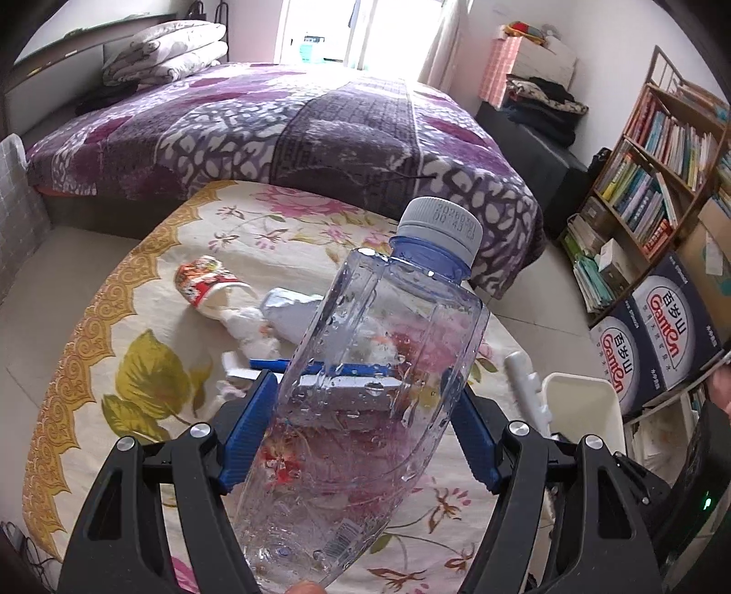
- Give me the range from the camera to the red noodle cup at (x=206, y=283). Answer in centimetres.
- About 24.0 centimetres from the camera.
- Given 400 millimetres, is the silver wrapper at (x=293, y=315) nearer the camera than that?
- yes
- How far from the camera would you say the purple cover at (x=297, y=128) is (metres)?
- That's 0.446 metres.
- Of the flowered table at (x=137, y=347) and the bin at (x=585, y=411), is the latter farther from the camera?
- yes
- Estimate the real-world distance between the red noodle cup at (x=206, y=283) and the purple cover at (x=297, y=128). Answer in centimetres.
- roughly 37.2 centimetres
